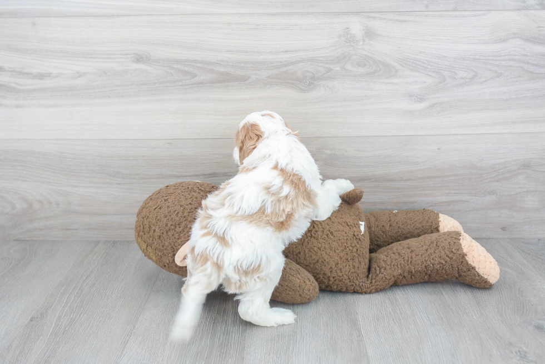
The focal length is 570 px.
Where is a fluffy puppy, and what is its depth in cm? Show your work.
Pixel: (254, 223)
Edges: (187, 338), (296, 133)
Size in the image = √((296 − 187)² + (338 − 133)²) = 232 px
Actual size ≈ 33.5 cm
Distance from the camera = focal length × actual size / size in the image = 570 × 33.5 / 232 = 82.3 cm
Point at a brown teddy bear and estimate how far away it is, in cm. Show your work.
Pixel: (332, 245)
Edges: (134, 228), (496, 264)
Size in the image = √((496 − 134)² + (264 − 228)²) = 364 px
Actual size ≈ 58.5 cm
Distance from the camera = focal length × actual size / size in the image = 570 × 58.5 / 364 = 91.6 cm
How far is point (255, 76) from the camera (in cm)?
103.1
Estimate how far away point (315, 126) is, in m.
1.049
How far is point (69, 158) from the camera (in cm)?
109.3
